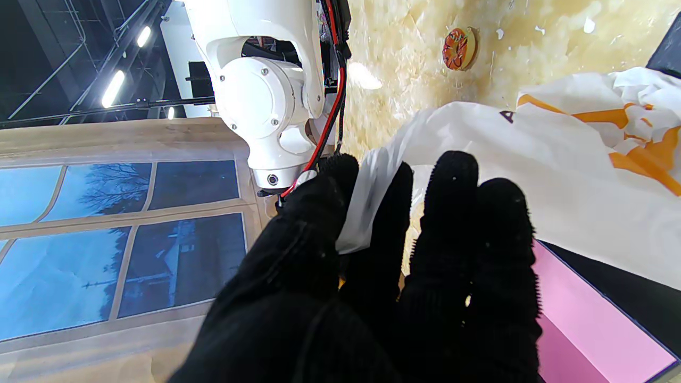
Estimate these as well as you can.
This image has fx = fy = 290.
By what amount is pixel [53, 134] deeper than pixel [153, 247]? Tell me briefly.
Behind pixel [153, 247], at a greater camera distance, sits pixel [53, 134], by 0.291 m.

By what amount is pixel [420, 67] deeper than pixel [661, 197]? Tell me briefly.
Behind pixel [661, 197], at a greater camera distance, sits pixel [420, 67], by 0.332 m.

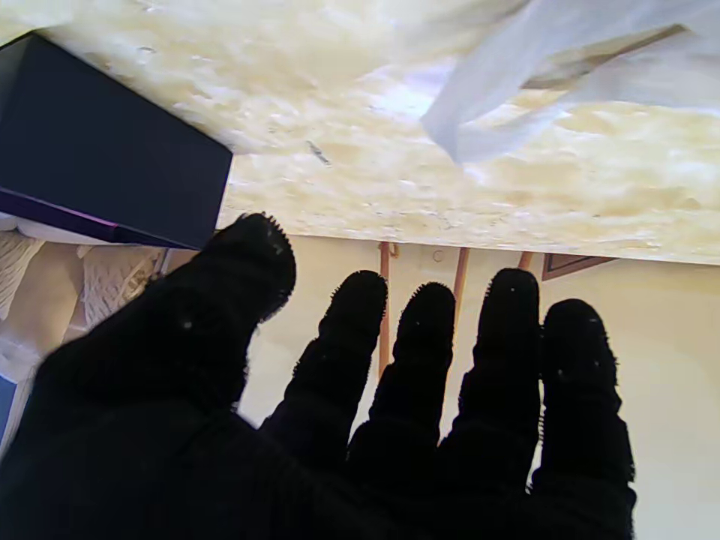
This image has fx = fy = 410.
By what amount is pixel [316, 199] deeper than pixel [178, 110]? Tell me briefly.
Behind pixel [178, 110], at a greater camera distance, sits pixel [316, 199], by 0.130 m.

